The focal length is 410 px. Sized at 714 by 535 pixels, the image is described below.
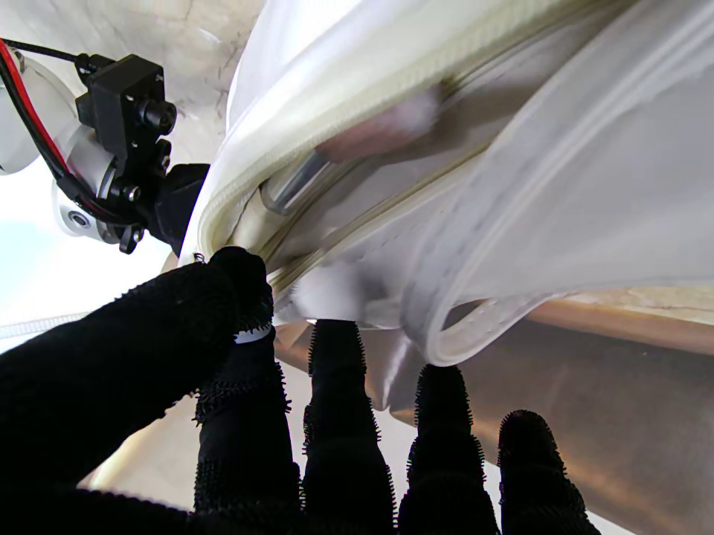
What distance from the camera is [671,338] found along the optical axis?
1.370 feet

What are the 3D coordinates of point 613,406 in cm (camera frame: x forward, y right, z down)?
(41.4, 26.6, 14.4)

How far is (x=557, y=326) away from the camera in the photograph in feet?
1.61

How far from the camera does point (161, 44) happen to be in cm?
34.6

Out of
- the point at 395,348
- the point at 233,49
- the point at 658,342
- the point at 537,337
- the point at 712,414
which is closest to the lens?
the point at 233,49

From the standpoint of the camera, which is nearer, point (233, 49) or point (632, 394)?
point (233, 49)

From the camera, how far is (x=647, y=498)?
359 mm

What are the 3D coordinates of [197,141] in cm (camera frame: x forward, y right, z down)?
(52.2, -20.2, -15.9)

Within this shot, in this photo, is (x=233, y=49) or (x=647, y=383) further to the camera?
(x=647, y=383)

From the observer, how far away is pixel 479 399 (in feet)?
1.62

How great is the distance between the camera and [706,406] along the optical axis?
0.37m

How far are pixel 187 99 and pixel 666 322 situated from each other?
0.55 metres

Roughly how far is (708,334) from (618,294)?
0.09 meters

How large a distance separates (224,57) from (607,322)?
47.3cm

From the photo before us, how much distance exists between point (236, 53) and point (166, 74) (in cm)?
12.1

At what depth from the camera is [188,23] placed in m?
0.30

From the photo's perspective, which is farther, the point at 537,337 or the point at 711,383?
the point at 537,337

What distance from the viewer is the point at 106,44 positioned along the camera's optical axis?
383 mm

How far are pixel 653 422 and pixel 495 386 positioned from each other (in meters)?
0.16

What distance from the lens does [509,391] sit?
0.48 metres

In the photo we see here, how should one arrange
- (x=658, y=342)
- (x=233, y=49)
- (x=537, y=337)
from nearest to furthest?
(x=233, y=49)
(x=658, y=342)
(x=537, y=337)

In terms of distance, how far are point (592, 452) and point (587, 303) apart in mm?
167

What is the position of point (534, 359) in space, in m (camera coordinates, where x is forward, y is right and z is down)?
(0.486, 0.214, 0.111)
